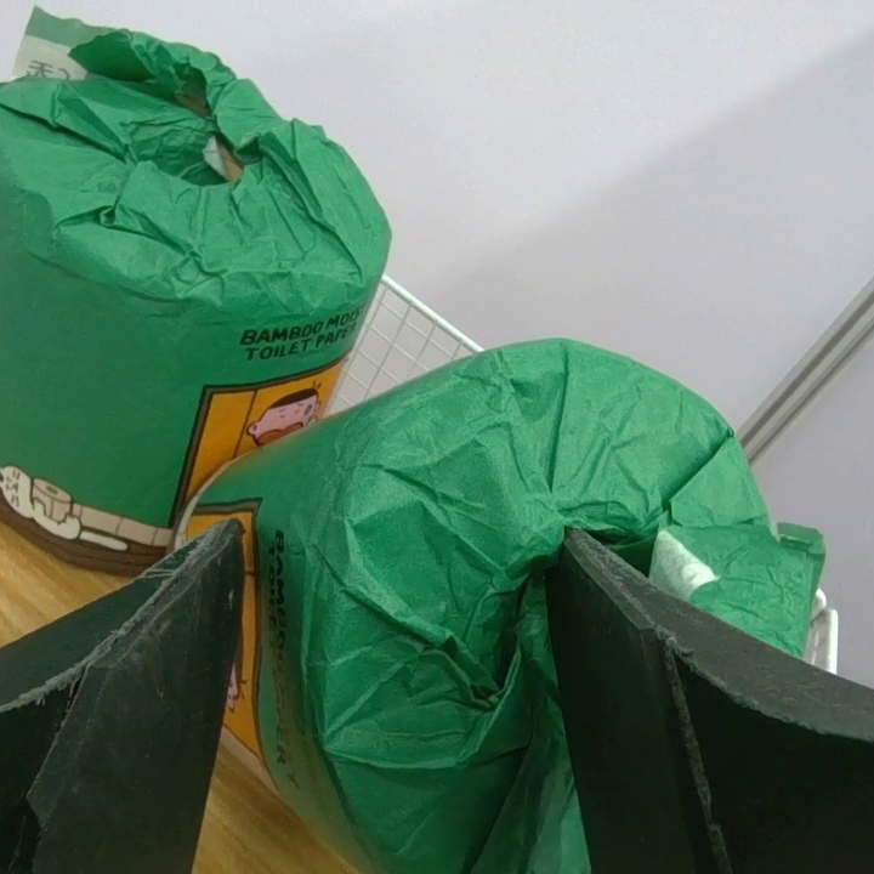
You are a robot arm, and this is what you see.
Someone meant to say 'the right one' of the upright green roll near <140, 273> and the tilted green roll near <467, 492>, as the camera sees them, but said 'the left one' by mistake. Which did they intend, the tilted green roll near <467, 492> or the upright green roll near <140, 273>?
(A) the upright green roll
(B) the tilted green roll
=> B
In a mirror-image copy of this photo, is the upright green roll near <140, 273> to the left or right of the tilted green roll near <467, 492>?
(A) left
(B) right
=> B
